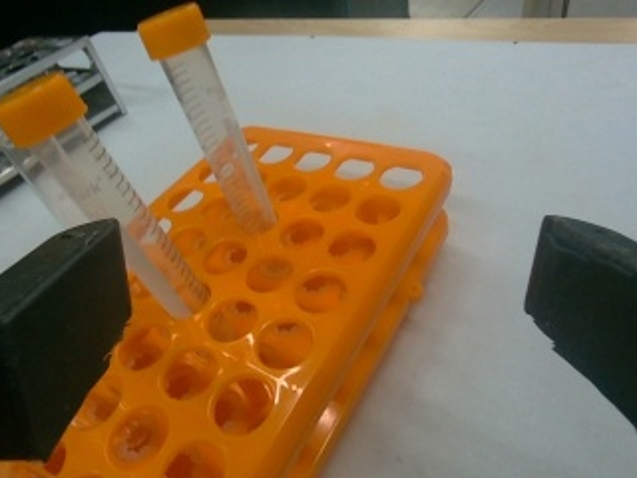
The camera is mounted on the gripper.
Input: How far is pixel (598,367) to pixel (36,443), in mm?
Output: 91 millimetres
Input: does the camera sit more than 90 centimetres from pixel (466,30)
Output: No
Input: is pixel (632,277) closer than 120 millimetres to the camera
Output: Yes
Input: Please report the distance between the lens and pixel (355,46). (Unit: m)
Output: 0.419 metres
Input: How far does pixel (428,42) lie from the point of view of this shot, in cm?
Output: 39.1 centimetres
